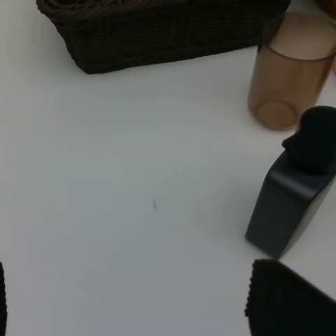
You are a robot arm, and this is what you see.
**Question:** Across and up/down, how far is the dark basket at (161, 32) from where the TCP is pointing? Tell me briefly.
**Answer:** Correction is 4.7 cm to the right and 3.3 cm up.

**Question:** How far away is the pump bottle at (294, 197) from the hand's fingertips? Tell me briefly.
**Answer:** 19.4 cm away.

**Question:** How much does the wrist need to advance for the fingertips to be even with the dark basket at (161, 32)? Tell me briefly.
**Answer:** Approximately 37.8 cm.

